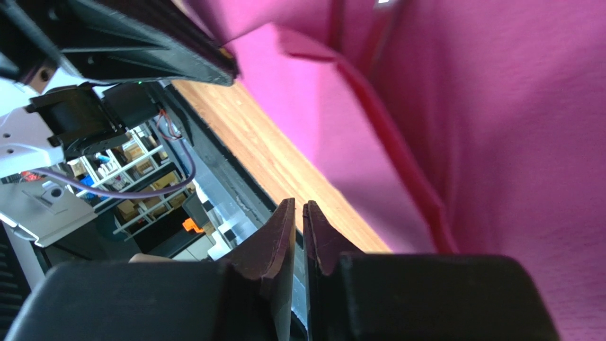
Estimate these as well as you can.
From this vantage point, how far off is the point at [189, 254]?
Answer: 414.4 cm
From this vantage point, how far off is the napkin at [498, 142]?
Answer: 7.2 cm
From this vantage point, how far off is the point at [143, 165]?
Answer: 421.6 cm
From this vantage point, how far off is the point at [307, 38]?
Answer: 10.5 cm
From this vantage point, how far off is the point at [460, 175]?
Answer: 8.7 cm
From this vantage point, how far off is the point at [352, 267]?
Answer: 3.4 cm
